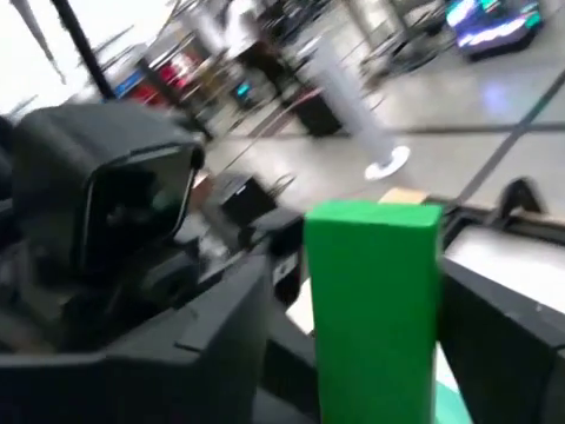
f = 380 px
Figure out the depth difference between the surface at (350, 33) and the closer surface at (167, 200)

Approximately 3.8 m.

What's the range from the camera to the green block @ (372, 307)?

0.1 m.

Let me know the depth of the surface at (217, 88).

The camera is 4.7 m from the surface at (217, 88).

